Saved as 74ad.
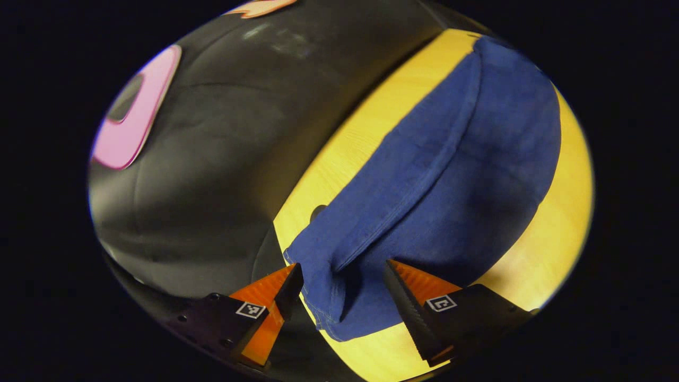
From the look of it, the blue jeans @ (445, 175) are 134 mm from the camera.
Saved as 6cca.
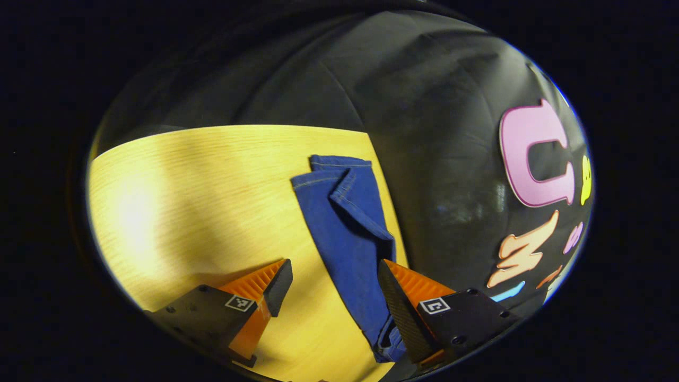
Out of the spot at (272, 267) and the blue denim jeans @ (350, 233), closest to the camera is the spot at (272, 267).
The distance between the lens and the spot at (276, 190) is 164 mm.
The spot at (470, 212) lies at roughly 336 mm from the camera.
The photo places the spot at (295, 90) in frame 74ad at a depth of 236 mm.
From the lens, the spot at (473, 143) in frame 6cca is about 279 mm away.
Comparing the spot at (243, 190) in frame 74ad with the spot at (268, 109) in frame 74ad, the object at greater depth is the spot at (243, 190) in frame 74ad.
